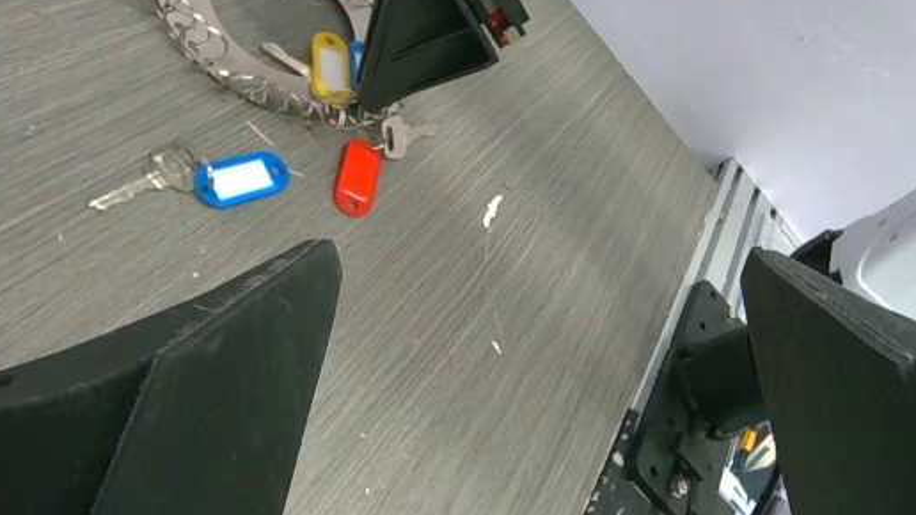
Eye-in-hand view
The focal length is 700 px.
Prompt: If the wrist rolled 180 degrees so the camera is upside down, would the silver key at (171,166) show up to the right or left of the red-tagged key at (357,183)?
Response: Right

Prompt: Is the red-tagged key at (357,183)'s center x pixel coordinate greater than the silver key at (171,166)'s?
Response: Yes

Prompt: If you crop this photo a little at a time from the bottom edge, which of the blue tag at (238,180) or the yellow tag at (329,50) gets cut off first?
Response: The blue tag

